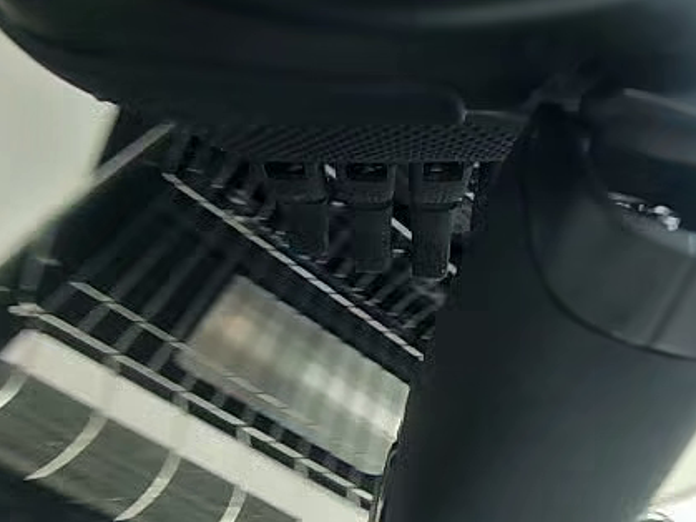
The z-distance from the camera to the spot at (426,201) is 15.4 centimeters.
The distance from the camera to the spot at (547,230) comes out to 5.9 centimeters.
The depth at the spot at (676,454) is 6.9 centimeters.
Of the two, the spot at (459,280) and the spot at (372,291), the farther is the spot at (372,291).
The spot at (547,230) and the spot at (372,291) are 40.8 centimeters apart.
